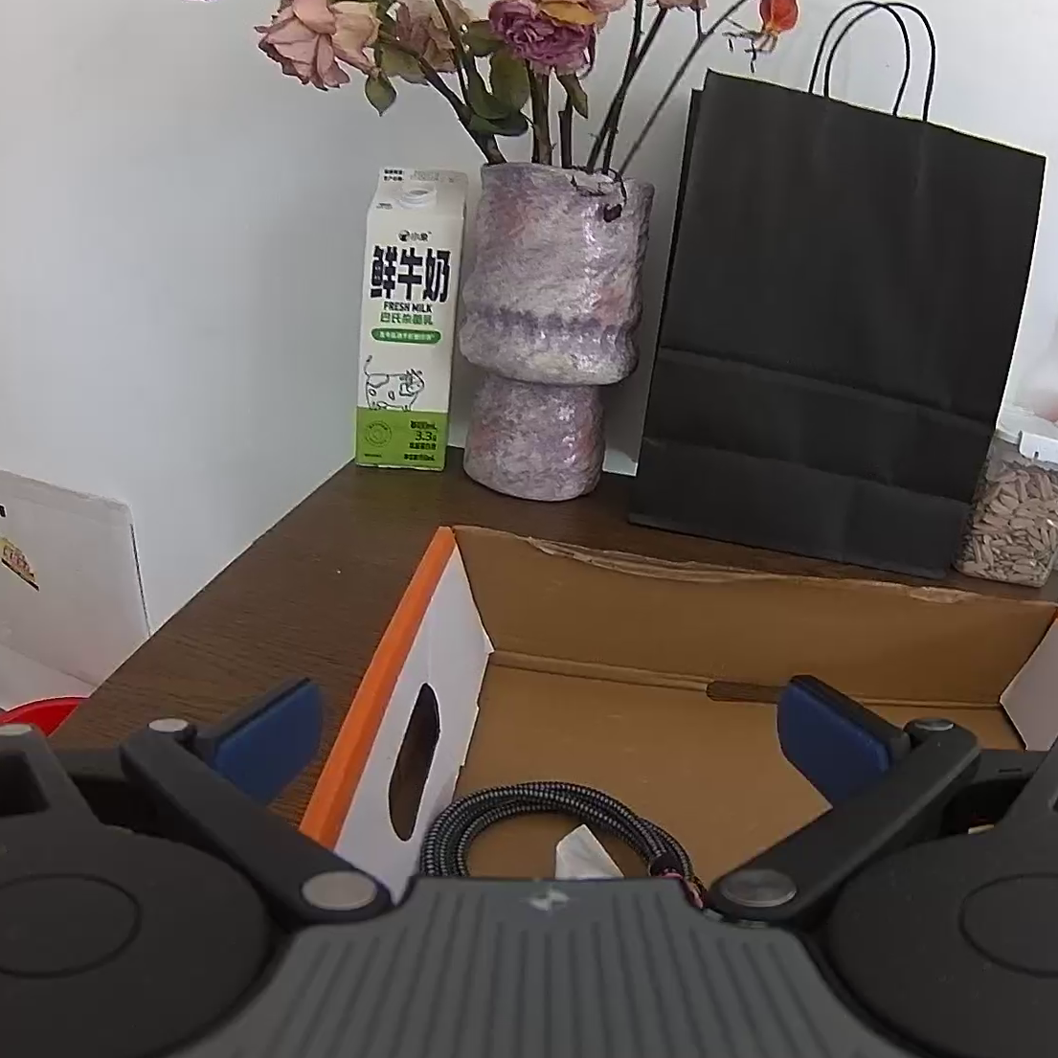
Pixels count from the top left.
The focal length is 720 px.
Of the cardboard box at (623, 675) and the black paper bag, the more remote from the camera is the black paper bag.
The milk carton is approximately 6.9 cm in width.
